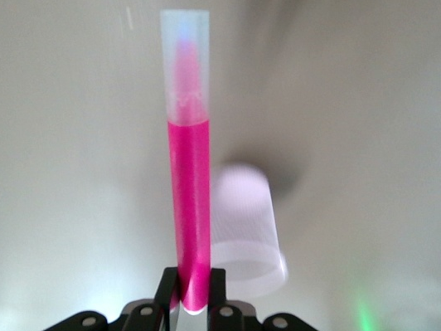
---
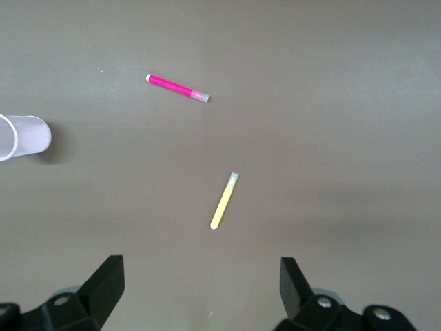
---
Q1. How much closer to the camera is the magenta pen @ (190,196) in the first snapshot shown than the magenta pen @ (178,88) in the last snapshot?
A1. 420 millimeters

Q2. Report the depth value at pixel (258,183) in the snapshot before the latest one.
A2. approximately 336 millimeters

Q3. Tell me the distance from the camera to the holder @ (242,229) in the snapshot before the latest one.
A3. approximately 288 millimeters

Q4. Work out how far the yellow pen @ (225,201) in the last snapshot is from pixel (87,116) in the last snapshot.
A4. approximately 347 millimeters

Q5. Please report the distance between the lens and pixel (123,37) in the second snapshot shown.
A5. approximately 545 millimeters

